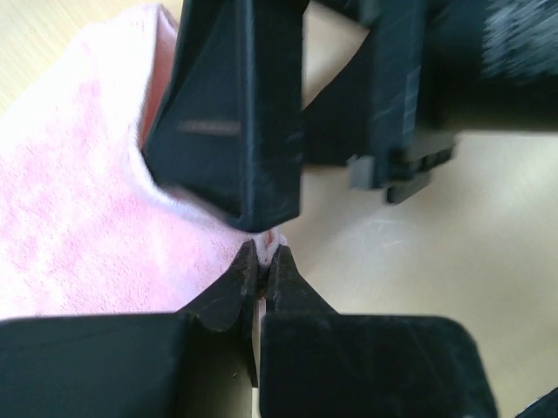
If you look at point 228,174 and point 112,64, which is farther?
point 112,64

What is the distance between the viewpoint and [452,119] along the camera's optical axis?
0.10m

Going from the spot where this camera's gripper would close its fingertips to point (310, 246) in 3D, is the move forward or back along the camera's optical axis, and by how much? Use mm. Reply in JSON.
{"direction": "forward", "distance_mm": 62}

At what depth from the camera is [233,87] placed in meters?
0.09

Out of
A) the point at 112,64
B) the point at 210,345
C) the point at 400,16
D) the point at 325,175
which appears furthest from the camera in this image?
the point at 325,175

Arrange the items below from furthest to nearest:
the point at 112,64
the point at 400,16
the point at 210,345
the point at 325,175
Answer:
the point at 325,175 > the point at 112,64 > the point at 400,16 > the point at 210,345

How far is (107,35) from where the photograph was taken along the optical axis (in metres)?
0.17

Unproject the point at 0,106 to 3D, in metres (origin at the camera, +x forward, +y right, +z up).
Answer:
(0.209, -0.174, 0.066)

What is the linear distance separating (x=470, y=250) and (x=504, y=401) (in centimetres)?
10.1

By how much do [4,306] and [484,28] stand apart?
0.25m

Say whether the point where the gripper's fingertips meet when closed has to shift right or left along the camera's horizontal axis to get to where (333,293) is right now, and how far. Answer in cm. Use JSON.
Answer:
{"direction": "right", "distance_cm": 3.8}

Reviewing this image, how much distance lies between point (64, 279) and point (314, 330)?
0.20 metres

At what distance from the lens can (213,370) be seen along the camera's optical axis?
0.164 ft

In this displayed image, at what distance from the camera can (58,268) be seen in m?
0.19

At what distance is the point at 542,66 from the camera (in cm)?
7.3

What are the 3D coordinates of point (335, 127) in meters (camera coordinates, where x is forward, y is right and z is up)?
(0.172, 0.027, 0.044)

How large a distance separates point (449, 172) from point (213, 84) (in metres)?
0.17

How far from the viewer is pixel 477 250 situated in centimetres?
21.0

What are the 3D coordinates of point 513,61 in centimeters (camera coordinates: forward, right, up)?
(7.6, 5.2, 3.4)

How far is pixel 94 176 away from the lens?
18.2 cm

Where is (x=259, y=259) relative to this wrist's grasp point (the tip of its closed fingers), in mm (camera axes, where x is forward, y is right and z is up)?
(-26, -2, 0)

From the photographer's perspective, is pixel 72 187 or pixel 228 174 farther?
pixel 72 187

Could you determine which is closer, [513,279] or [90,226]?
[90,226]

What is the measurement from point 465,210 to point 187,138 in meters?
0.18

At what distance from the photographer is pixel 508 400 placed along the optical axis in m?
0.22

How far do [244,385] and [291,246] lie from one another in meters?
0.15

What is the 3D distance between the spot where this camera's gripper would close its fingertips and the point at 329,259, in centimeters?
7.2
